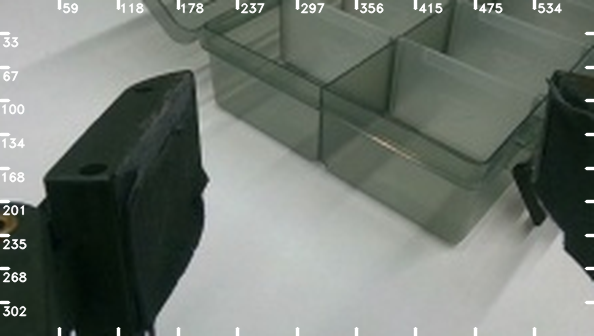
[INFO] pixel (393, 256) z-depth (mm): 207
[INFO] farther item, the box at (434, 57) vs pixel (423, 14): pixel (423, 14)
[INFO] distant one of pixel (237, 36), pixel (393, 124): pixel (237, 36)
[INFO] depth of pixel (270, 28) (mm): 272
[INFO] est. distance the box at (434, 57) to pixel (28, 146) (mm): 171
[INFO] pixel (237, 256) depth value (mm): 207
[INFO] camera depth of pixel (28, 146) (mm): 248
